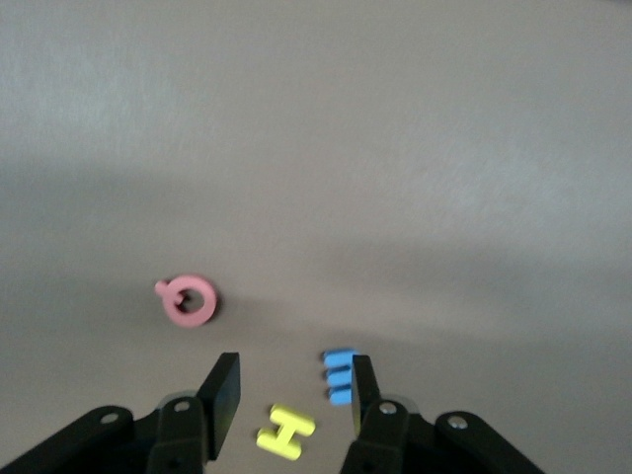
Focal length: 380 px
how far the point at (584, 407) from the point at (298, 98)
(Unit: mm) Just the number. Answer: 301
I want to know how far the point at (286, 19) is from the camera. (Unit: mm) Just the number. Answer: 225
how far away is the point at (584, 407) from the camera in this shot
(Unit: mm) Just the number. Answer: 282
